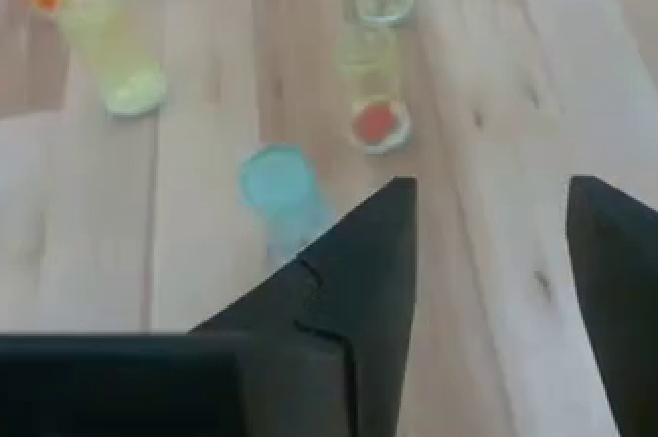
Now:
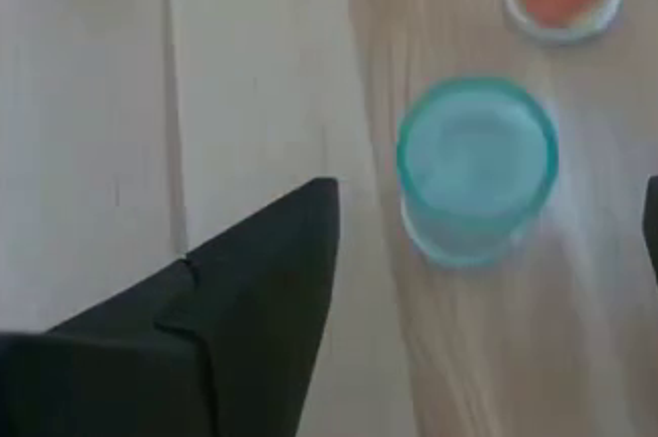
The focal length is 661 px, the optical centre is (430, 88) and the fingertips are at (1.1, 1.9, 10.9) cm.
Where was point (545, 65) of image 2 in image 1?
[366, 168]
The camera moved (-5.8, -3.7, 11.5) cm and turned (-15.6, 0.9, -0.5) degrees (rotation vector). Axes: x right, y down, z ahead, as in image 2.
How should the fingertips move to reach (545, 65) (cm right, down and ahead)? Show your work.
In image 1: (366, 168)
Lens distortion: small
Corrected for the turn = (366, 168) rotated by (15.6, -0.9, 0.5) degrees = (355, -14)
Shift in x = 355 − 545 = -190 px
Pixels from centre = 355 − 430 = -75 px
Depth = (focal length × move right − pixels from centre × move ahead) ÷ shift = (661 × (-5.8) − (-75) × 11.5) ÷ (-190) = (-3833.8 − (-862.5)) ÷ (-190) = -2971.3 ÷ (-190) = 15.6 cm
Right of the camera = (x − centre x) × depth ÷ focal length = (545 − 430) × 15.6 ÷ 661 = 2.7 cm
Down from the camera = (y − centre y) × depth ÷ focal length = (65 − 88) × 15.6 ÷ 661 = -0.5 cm
Offset = (right, down, depth) − fingertips = (2.7, -0.5, 15.6) − (1.1, 1.9, 10.9) = (1.6, -2.4, 4.7) cm
Between the fingers? no
